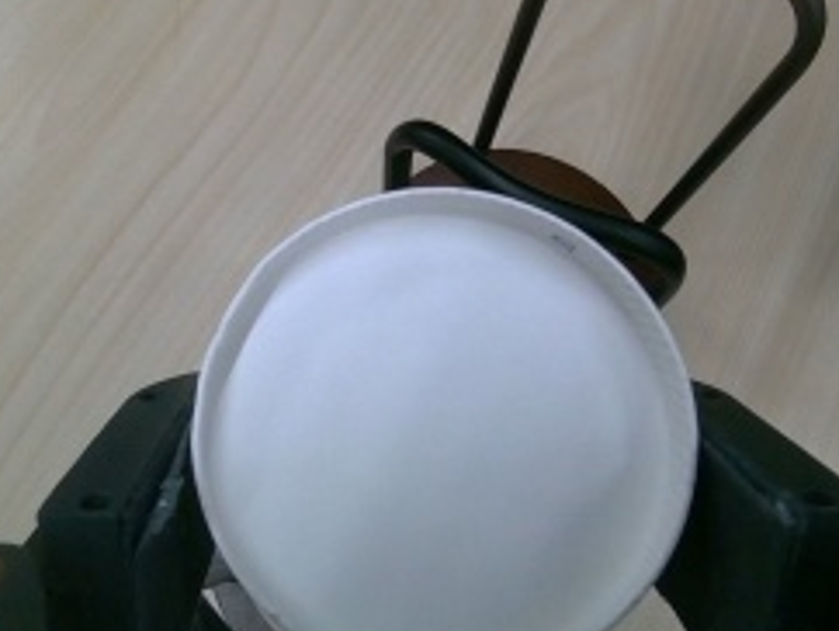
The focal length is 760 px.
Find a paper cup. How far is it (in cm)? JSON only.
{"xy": [445, 424], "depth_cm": 7.9}
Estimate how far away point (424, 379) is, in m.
0.08
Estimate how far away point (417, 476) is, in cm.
7.9
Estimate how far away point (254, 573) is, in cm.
7.8
